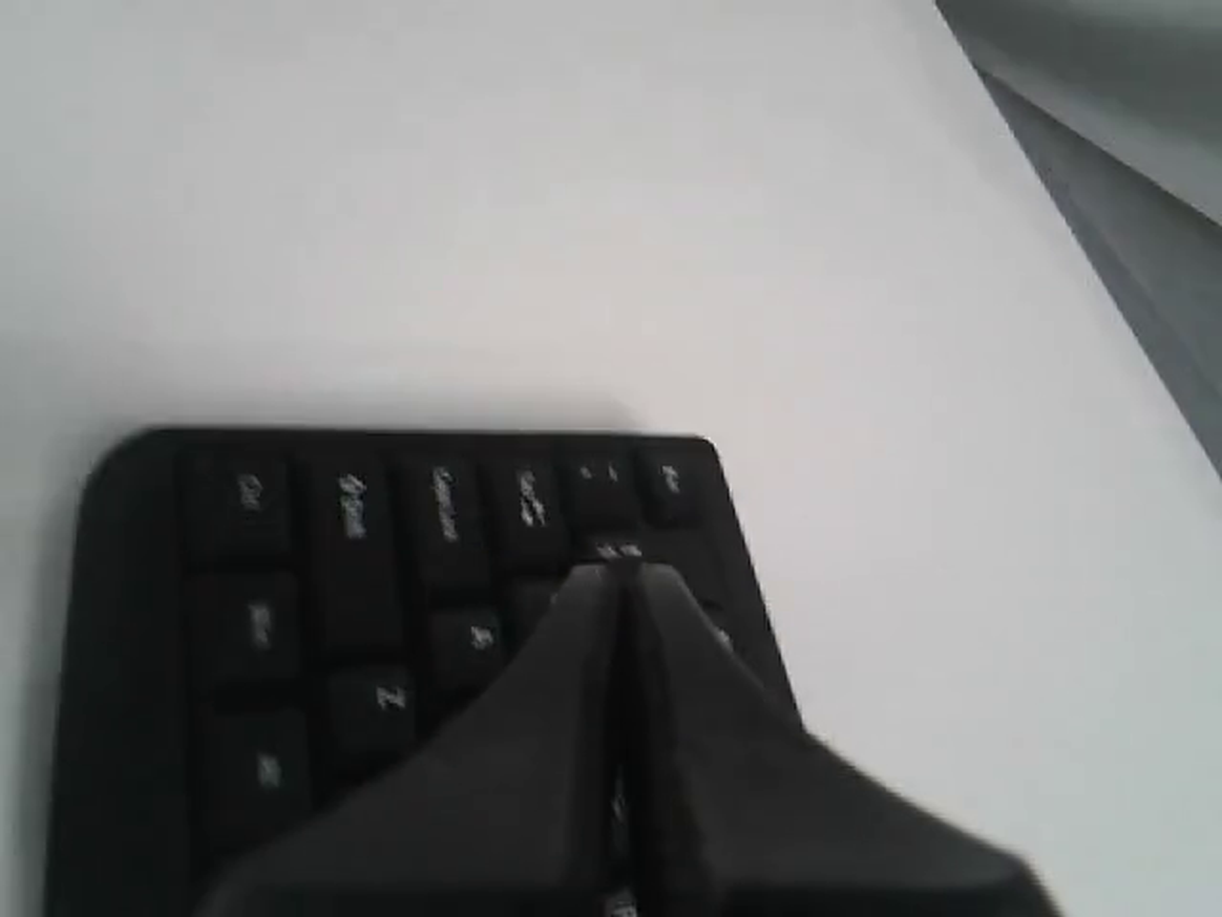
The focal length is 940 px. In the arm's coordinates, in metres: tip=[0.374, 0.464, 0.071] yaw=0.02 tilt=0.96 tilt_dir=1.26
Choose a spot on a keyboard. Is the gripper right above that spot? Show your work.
Keyboard: at (298, 600)
Going straight down, the gripper lands at: (420, 786)
Gap right in the picture ~ -0.031 m
Gap up in the picture ~ 0.028 m
Picture right, in the arm's axes = (cos(yaw), sin(yaw)) = (cos(0.02), sin(0.02)) = (1.000, 0.020)
Picture up, in the arm's axes = (-sin(yaw), cos(yaw)) = (-0.020, 1.000)
Move = gap right * picture right + gap up * picture up = -0.031 * (1.000, 0.020) + 0.028 * (-0.020, 1.000) = (-0.032, 0.027) m
New position = tip + move = (0.374, 0.464) + (-0.032, 0.027) = (0.342, 0.491) m
Distance to move = sqrt((-0.032)**2 + 0.027**2) = 0.042 m
Lined up (within 0.02 m)? 0.042 >= 0.02, so no
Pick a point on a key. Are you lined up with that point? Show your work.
Key: at (243, 616)
Going straight down, the gripper lands at: (420, 786)
Gap right in the picture ~ -0.041 m
Gap up in the picture ~ 0.023 m
Picture right, in the arm's axes = (cos(yaw), sin(yaw)) = (cos(0.02), sin(0.02)) = (1.000, 0.020)
Picture up, in the arm's axes = (-sin(yaw), cos(yaw)) = (-0.020, 1.000)
Move = gap right * picture right + gap up * picture up = -0.041 * (1.000, 0.020) + 0.023 * (-0.020, 1.000) = (-0.041, 0.022) m
New position = tip + move = (0.374, 0.464) + (-0.041, 0.022) = (0.333, 0.486) m
Distance to move = sqrt((-0.041)**2 + 0.022**2) = 0.047 m
Lined up (within 0.02 m)? 0.047 >= 0.02, so no
